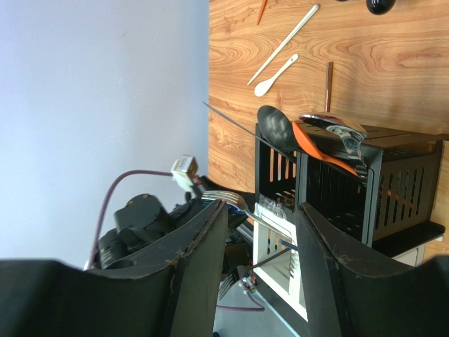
Input: How far should you strafe to line up with the orange spoon located at (305, 142)? In millimeters, please. Format: JSON Positive means right.
Output: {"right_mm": 39}
Input: Can you tell me the distance from the gripper's fingers to the thin white stick? In millimeters, please. Format: JSON
Output: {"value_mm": 422}
Input: Need depth of the orange spoon located at (305, 142) from the camera. In millimeters, please. Format: JSON
Output: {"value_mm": 265}
